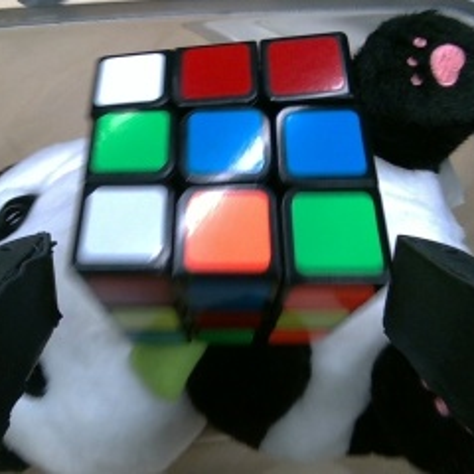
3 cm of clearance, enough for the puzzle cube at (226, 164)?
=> Yes
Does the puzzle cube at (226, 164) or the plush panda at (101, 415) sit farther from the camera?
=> The plush panda
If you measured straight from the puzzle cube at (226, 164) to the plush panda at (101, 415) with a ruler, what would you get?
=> 9.3 cm
